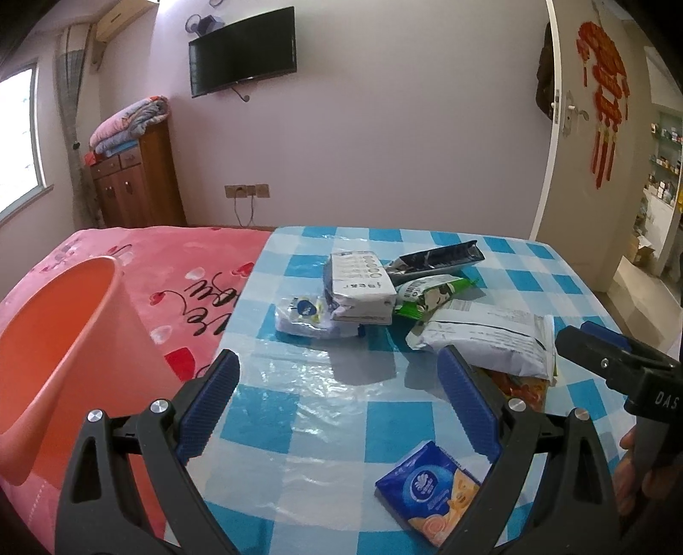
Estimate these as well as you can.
Question: Give a pixel on the dark foil packet, and its distance along the optical axis in m.
Answer: (x=440, y=257), 0.30 m

Question: Where in the image do you see a green snack wrapper, and how far from the camera (in m)?
Answer: (x=432, y=294), 0.25 m

